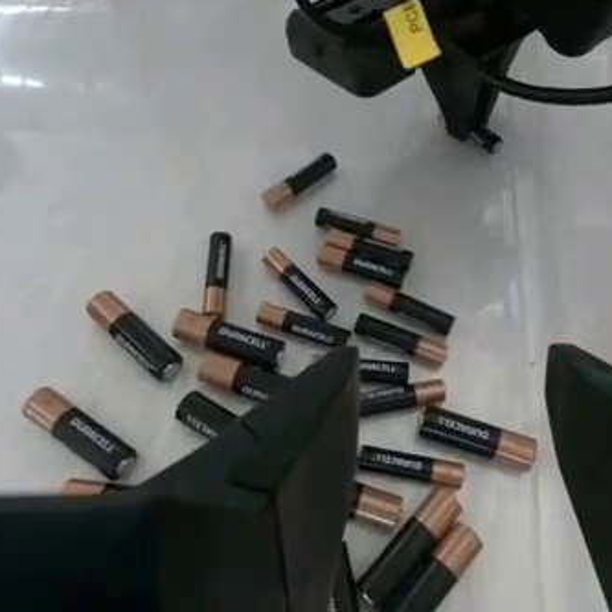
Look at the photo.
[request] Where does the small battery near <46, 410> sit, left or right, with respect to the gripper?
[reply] left
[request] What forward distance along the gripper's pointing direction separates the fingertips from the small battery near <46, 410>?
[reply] 107 mm
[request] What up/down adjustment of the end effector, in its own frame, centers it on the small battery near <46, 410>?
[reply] down by 77 mm
